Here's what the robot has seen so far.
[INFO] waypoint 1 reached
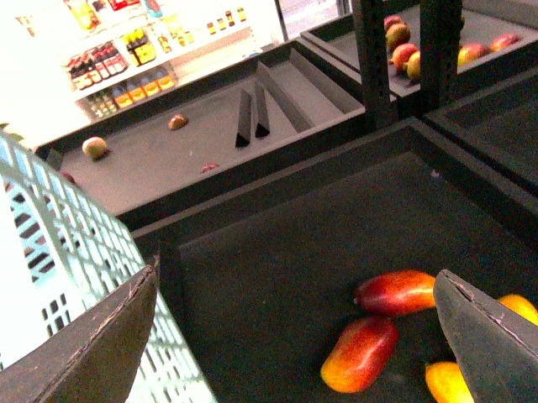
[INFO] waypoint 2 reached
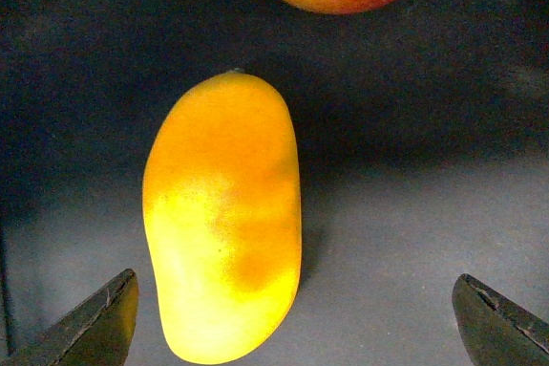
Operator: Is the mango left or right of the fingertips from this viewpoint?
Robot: left
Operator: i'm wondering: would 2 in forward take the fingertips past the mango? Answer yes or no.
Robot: yes
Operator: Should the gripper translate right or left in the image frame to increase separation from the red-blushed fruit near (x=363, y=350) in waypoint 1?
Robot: left
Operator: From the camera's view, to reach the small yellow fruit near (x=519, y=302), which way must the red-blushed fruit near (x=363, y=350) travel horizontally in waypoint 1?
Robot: right
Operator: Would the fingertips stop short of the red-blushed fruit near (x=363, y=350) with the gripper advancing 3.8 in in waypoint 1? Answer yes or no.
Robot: yes
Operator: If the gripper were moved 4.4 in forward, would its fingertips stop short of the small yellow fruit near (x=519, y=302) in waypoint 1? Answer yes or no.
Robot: yes
